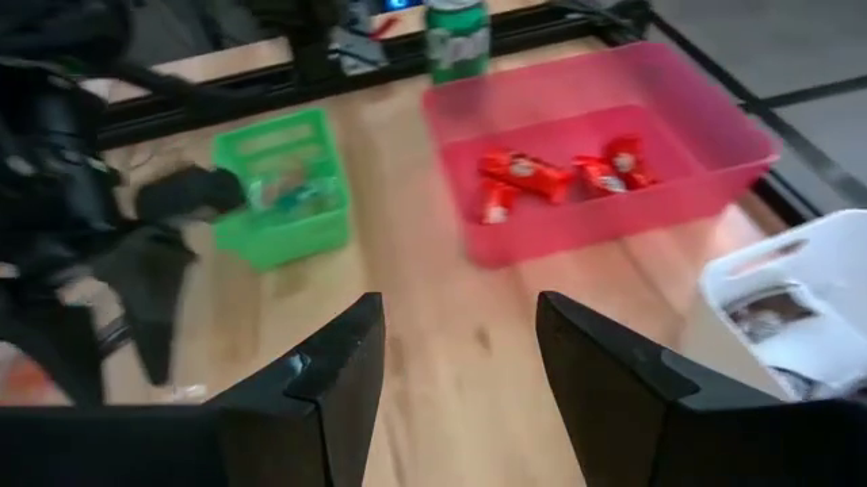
- If the gripper were directly over the green soda can @ x=450, y=33 but should be over the red-wrapped candy bar @ x=600, y=177, which way should it shift to correct the error, left or right?
- right
- Suppose the image is rotated 180 degrees. Which of the small candy @ x=519, y=169 or the green soda can @ x=450, y=33 would end up nearer the top edge?
- the small candy
- Sweeping upward from the bottom border of the picture, would the small candy @ x=519, y=169 be reached after the green soda can @ x=450, y=33?
- no
- To start with the rightmost of the two items in the image, which should the arm pick up, the red-wrapped candy bar @ x=600, y=177 or the green soda can @ x=450, y=33?
- the red-wrapped candy bar
